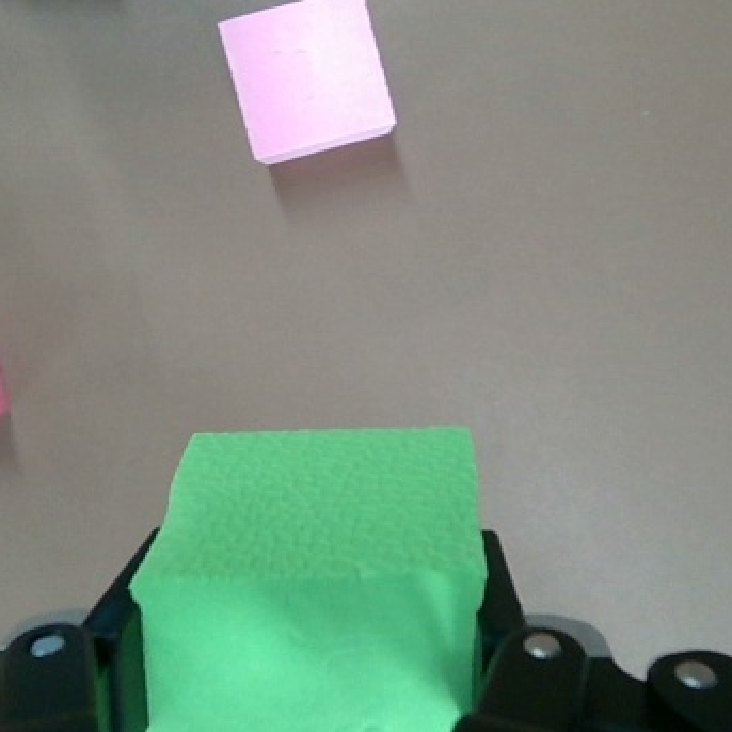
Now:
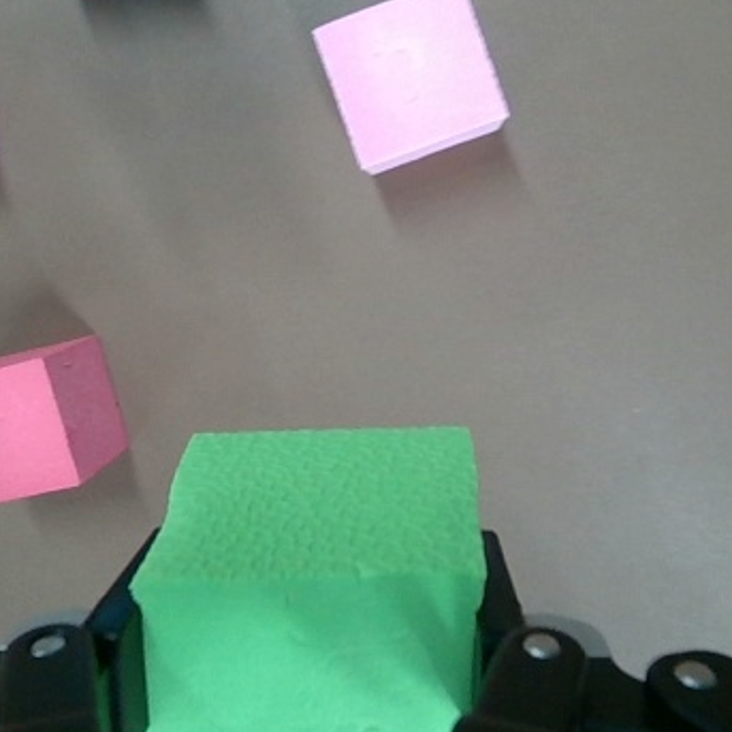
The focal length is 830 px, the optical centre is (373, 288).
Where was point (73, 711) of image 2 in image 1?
on the gripper
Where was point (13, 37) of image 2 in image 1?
out of view
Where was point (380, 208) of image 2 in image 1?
[272, 196]
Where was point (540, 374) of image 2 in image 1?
[412, 364]
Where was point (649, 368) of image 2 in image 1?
[511, 365]
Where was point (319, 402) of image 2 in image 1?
[200, 377]
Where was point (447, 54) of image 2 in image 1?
[343, 59]
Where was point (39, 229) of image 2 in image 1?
out of view
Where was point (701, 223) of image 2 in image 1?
[566, 235]
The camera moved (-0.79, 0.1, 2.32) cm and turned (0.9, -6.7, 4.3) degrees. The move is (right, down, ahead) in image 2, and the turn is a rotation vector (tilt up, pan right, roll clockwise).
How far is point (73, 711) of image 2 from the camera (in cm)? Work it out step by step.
Same point in image 1: it moves with the camera, so can't triangulate
Depth by eye ≈ 9.5 cm
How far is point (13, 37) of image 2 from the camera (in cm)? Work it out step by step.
Same point in image 1: out of view, so can't triangulate
Depth by eye ≈ 40.6 cm
